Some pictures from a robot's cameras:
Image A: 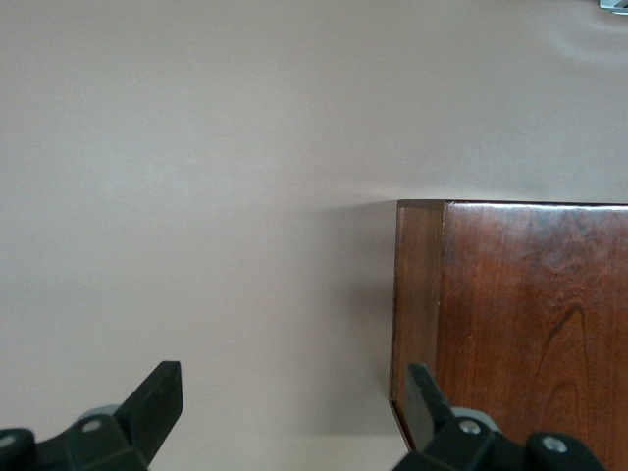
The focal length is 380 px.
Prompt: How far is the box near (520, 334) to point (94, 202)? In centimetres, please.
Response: 63.5

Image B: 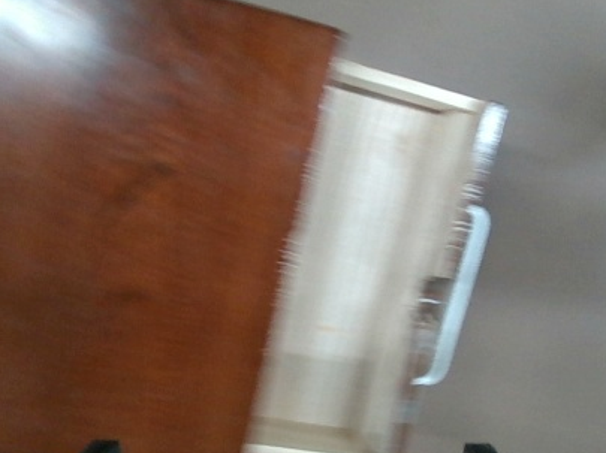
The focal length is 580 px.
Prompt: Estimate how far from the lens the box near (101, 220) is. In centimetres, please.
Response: 39.2

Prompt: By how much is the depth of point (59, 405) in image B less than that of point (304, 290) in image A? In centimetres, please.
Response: 22.1

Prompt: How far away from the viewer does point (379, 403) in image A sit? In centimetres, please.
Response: 65.3

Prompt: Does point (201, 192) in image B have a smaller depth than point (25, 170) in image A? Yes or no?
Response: yes

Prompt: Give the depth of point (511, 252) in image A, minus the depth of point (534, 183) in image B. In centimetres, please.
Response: -23.1

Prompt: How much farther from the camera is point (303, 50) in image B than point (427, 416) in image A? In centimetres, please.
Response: 27.1

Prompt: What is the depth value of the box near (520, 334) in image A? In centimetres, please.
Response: 42.5

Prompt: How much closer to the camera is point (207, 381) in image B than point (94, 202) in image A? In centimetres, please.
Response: 18.8

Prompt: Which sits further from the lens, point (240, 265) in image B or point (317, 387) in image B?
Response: point (317, 387) in image B

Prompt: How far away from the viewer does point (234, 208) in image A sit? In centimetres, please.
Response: 61.3

